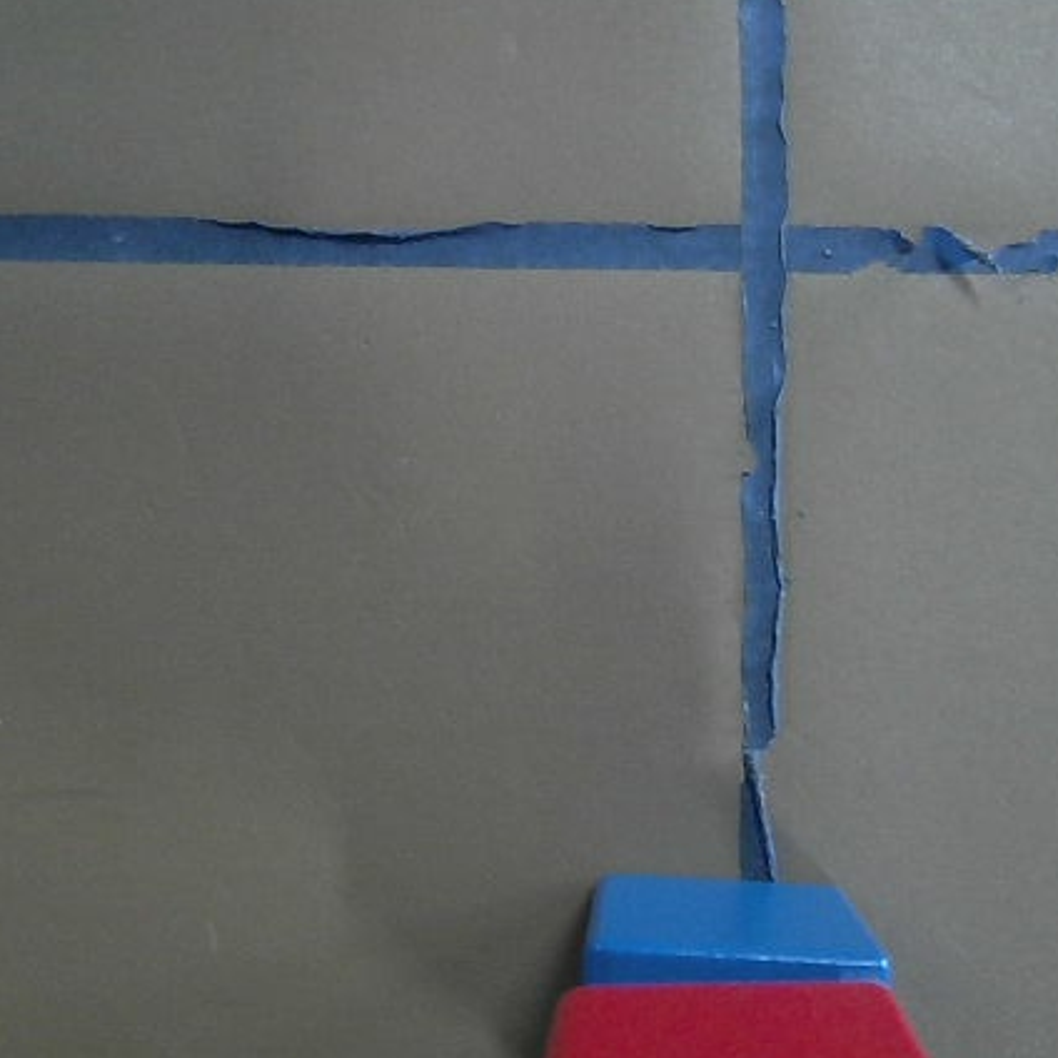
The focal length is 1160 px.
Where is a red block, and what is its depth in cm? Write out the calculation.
Position in the image: (809, 1049)
Edges: (550, 1053), (924, 1053)
Size in the image = 924 - 550 = 374 px
True size ~ 5.0 cm
Distance = focal length * true size / size in the image = 1160 * 5.0 / 374 = 15.5 cm
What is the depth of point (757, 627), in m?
0.242
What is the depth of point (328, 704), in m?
0.239
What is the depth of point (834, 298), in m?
0.247
